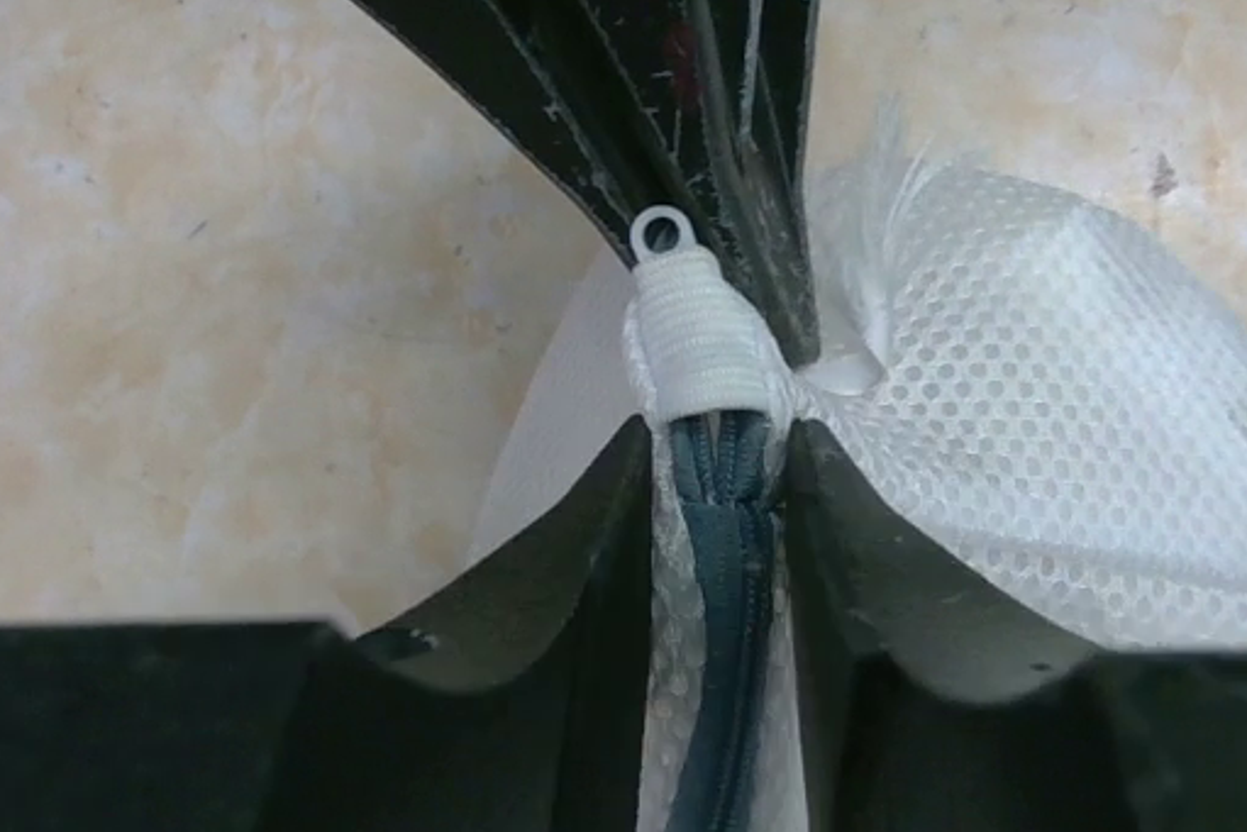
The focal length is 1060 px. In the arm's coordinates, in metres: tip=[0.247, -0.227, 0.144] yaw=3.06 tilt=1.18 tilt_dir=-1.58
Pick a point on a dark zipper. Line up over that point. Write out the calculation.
Dark zipper: pixel (728, 557)
Spot straight below the gripper: (815, 536)
Gap right in the image ≈ 0.001 m
Gap up in the image ≈ -0.015 m
Image right, in the arm's axes = (cos(yaw), sin(yaw)) = (cos(3.06), sin(3.06)) = (-0.997, 0.082)
Image up, in the arm's axes = (-sin(yaw), cos(yaw)) = (-0.082, -0.997)
Move = gap right × image right + gap up × image up = 0.001 × (-0.997, 0.082) + (-0.015) × (-0.082, -0.997) = (0.000, 0.015) m
Target = tip + move = (0.247, -0.227) + (0.000, 0.015) = (0.247, -0.212) m
Length of the move = √(0.000² + 0.015²) = 0.015 m
Lined up already (within 0.02 m)? 0.015 < 0.02, so yes
